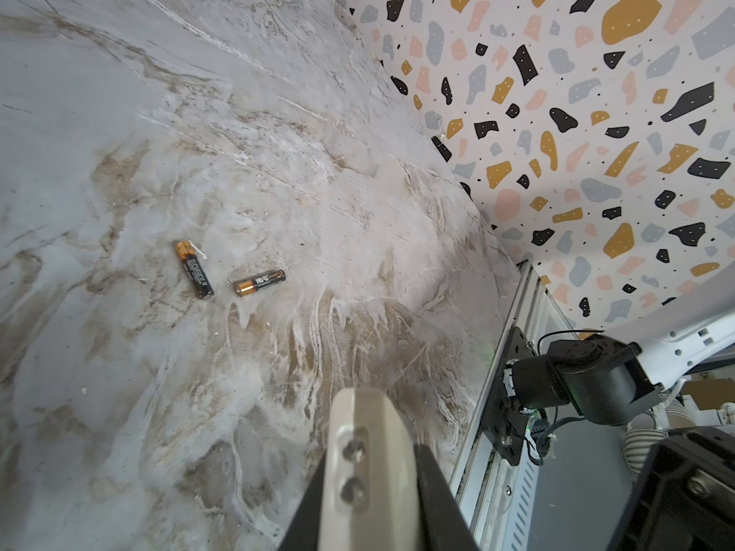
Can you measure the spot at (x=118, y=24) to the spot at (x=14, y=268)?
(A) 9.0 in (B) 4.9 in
(A)
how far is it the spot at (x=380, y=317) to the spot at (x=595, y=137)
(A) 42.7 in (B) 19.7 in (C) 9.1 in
(B)
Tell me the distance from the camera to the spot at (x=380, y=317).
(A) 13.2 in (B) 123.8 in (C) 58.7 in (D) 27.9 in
(A)
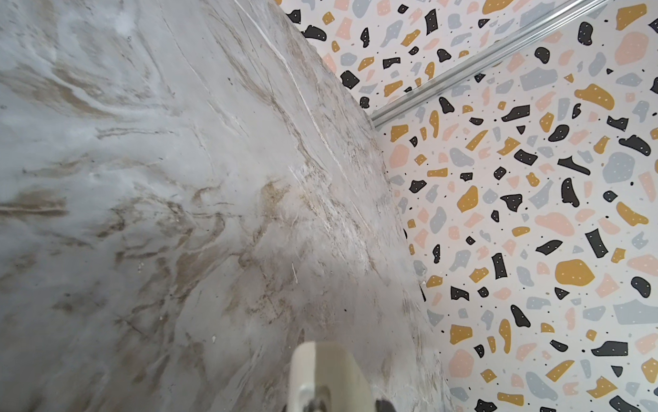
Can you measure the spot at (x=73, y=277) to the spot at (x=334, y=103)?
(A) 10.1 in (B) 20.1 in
(B)
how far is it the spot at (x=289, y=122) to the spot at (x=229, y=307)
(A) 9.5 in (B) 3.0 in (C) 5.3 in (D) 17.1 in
(A)
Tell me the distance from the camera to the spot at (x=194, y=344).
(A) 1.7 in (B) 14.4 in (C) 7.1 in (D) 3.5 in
(C)
